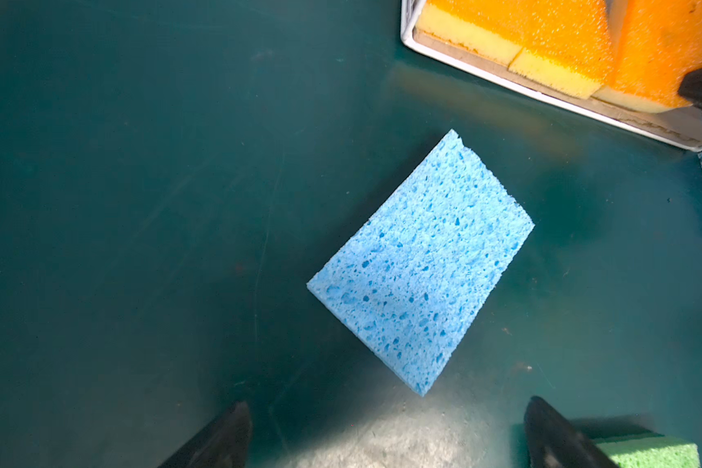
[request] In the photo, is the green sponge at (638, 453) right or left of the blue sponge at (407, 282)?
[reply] Right
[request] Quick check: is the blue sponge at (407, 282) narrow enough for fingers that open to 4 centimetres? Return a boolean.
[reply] False
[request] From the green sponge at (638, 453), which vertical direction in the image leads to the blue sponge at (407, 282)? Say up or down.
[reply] Up
